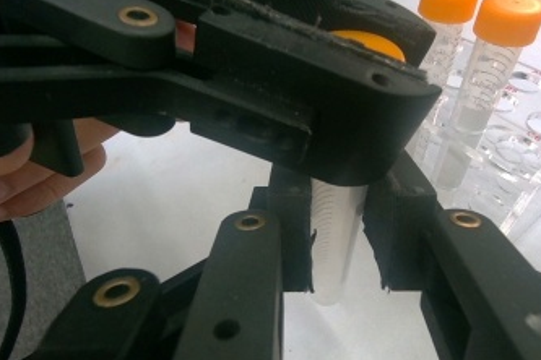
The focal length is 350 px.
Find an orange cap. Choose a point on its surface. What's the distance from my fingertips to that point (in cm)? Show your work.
Where the fingertips would meet: at (339, 192), depth ≈ 11.2 cm
Orange cap: at (510, 13), depth ≈ 11.5 cm
Forward = object depth − fingertip depth = 11.5 − 11.2 = 0.3 cm
Right of the fingertips ≈ 5.6 cm
Down from the fingertips ≈ -5.8 cm
Straight-line distance = √(forward² + right² + down²) = √(0.3² + 5.6² + (-5.8)²) = 8.1 cm
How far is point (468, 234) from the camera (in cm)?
7.6
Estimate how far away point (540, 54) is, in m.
0.33
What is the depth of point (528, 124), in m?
0.15
